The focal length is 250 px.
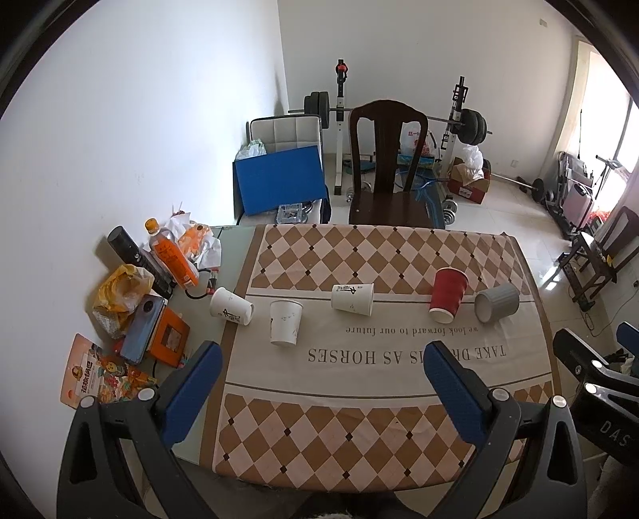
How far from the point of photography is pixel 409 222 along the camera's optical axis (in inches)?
48.09

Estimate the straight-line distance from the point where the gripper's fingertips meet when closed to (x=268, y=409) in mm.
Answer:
410

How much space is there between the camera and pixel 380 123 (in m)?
1.08

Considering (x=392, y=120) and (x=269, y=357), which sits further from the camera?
(x=392, y=120)

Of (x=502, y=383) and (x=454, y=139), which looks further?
(x=454, y=139)

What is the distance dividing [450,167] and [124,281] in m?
2.51

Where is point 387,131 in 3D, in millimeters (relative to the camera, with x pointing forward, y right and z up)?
(1097, 346, 729)

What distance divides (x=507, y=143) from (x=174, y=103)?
295.3 centimetres

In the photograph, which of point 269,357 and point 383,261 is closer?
point 269,357

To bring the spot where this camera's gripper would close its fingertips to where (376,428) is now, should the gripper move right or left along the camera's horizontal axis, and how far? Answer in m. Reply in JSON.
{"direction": "right", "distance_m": 0.110}

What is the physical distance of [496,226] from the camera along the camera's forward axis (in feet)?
5.72

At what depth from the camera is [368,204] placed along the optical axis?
4.351 feet

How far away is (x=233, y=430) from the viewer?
0.41m

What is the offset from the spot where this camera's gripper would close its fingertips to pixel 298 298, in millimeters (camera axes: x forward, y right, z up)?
(464, -54, -33)

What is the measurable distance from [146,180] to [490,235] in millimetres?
1101

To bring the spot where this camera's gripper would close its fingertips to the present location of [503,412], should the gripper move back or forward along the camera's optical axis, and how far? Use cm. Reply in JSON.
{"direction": "back", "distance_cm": 7.1}

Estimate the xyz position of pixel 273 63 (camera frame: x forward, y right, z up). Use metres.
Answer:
(1.368, -0.369, 1.606)

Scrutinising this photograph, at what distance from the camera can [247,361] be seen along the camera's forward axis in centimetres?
50.3

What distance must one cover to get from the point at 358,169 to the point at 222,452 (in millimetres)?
1362

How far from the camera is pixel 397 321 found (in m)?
0.54

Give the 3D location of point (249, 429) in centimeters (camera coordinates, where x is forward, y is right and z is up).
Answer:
(41.2, -14.7, -32.4)

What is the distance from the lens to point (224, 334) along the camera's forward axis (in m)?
0.54

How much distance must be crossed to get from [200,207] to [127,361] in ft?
2.08

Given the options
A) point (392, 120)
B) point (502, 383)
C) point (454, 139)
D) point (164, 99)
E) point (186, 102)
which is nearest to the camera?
point (502, 383)

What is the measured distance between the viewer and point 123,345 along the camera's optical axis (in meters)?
0.39

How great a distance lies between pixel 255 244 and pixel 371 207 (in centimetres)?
81.5

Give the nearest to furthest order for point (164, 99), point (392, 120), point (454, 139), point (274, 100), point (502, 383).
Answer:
point (502, 383), point (164, 99), point (392, 120), point (274, 100), point (454, 139)
